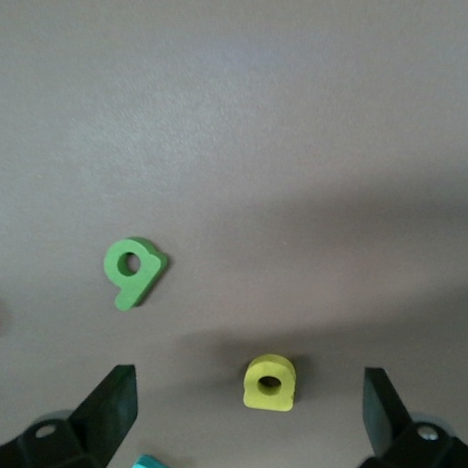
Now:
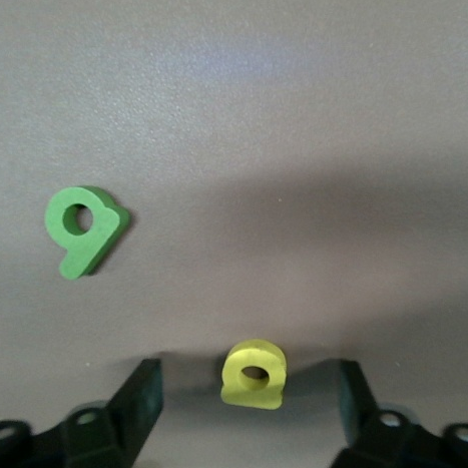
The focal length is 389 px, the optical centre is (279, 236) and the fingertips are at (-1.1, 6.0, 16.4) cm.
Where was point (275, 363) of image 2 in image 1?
[285, 373]
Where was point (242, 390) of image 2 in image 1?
[260, 396]
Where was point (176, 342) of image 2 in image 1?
[206, 357]
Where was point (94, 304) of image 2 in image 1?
[141, 329]
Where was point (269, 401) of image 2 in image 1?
[282, 404]
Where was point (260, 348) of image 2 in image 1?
[273, 361]
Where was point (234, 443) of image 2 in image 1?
[255, 440]
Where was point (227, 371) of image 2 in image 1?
[248, 380]
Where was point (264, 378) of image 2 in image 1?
[277, 385]
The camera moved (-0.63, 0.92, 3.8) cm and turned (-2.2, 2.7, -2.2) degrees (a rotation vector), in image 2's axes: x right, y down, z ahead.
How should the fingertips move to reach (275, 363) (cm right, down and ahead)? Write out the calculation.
In image 1: (285, 373)
Lens distortion: small
Corrected for the turn = (285, 373) rotated by (2.2, -2.7, 2.2) degrees = (262, 356)
Disparity in x = 262 - 275 = -13 px
Pixels from centre = 262 - 279 = -17 px
Depth = (focal length × move right - pixels from centre × move ahead) / disparity = (389 × (-0.63) - (-17) × 3.8) / (-13) = (-245.07 - (-64.6)) / (-13) = -180.47 / (-13) = 13.9 cm
Right of the camera = (x - centre x) × depth / focal length = (275 - 279) × 13.9 / 389 = -0.1 cm
Down from the camera = (y - centre y) × depth / focal length = (363 - 236) × 13.9 / 389 = 4.5 cm
Offset = (right, down, depth) - fingertips = (-0.1, 4.5, 13.9) - (-1.1, 6.0, 16.4) = (1.0, -1.5, -2.5) cm
If I closed now, would that point be between the fingertips? maybe
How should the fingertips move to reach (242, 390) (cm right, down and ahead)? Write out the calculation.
In image 1: (260, 396)
Lens distortion: small, but the shift is too small to rely on once the turn is undone
Estimated depth ≈ 14.9 cm
Right of the camera = (x - centre x) × depth / focal length = (242 - 279) × 14.9 / 389 = -1.4 cm
Down from the camera = (y - centre y) × depth / focal length = (390 - 236) × 14.9 / 389 = 5.9 cm
Offset = (right, down, depth) - fingertips = (-1.4, 5.9, 14.9) - (-1.1, 6.0, 16.4) = (-0.3, -0.1, -1.5) cm
If I closed now, would that point be between the fingertips? yes
